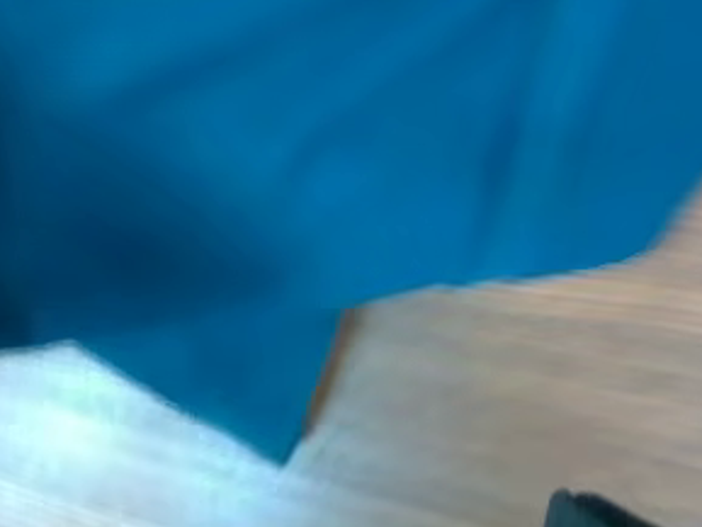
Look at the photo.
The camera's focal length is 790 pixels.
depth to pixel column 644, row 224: 245 mm
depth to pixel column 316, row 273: 276 mm
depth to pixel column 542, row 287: 259 mm
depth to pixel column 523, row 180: 245 mm
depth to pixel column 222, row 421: 309 mm
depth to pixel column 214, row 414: 309 mm
